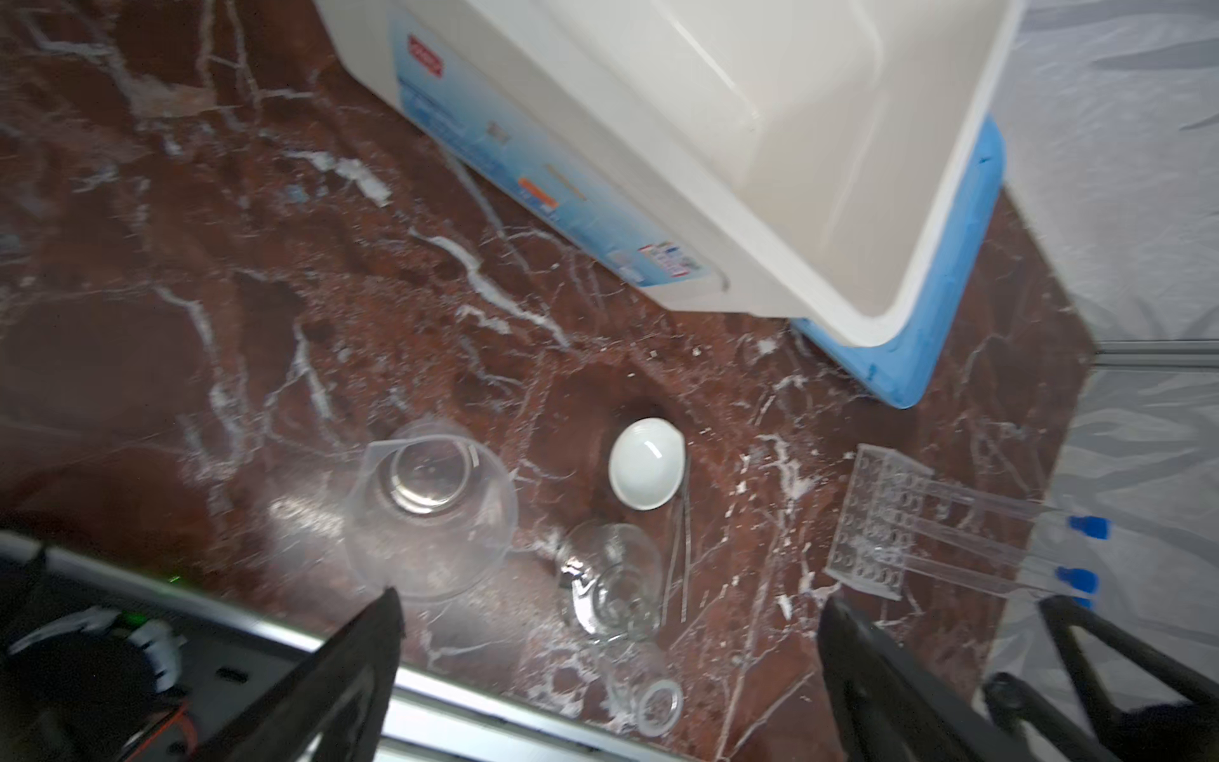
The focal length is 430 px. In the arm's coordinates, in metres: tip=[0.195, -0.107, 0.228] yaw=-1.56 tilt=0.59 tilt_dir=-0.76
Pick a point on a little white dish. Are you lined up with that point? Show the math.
Little white dish: pixel (649, 448)
Where the gripper would land: (465, 441)
Gap right in the picture ≈ 0.137 m
Gap up in the picture ≈ -0.013 m
Picture right, in the arm's axes = (cos(yaw), sin(yaw)) = (cos(-1.56), sin(-1.56)) = (0.011, -1.000)
Picture up, in the arm's axes = (-sin(yaw), cos(yaw)) = (1.000, 0.011)
Move = gap right × picture right + gap up × picture up = 0.137 × (0.011, -1.000) + (-0.013) × (1.000, 0.011) = (-0.011, -0.137) m
New position = tip + move = (0.195, -0.107) + (-0.011, -0.137) = (0.184, -0.244) m
Length of the move = √((-0.011)² + (-0.137)²) = 0.137 m
Lined up (within 0.02 m)? 0.137 ≥ 0.02, so no
